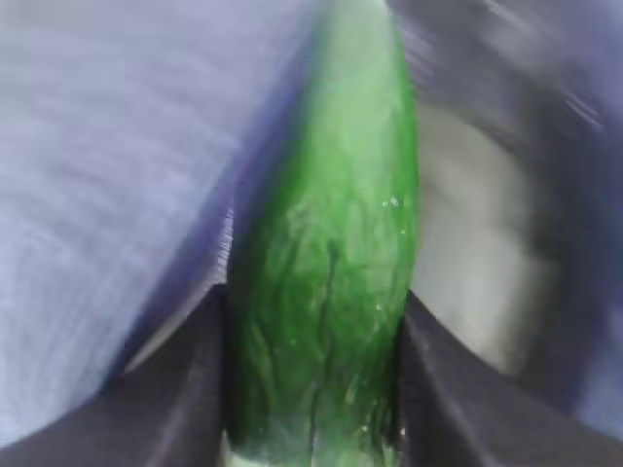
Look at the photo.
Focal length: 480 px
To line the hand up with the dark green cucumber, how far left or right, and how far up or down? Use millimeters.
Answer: Jog 2mm right and 32mm up.
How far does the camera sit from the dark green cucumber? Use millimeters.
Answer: 80mm, roughly.
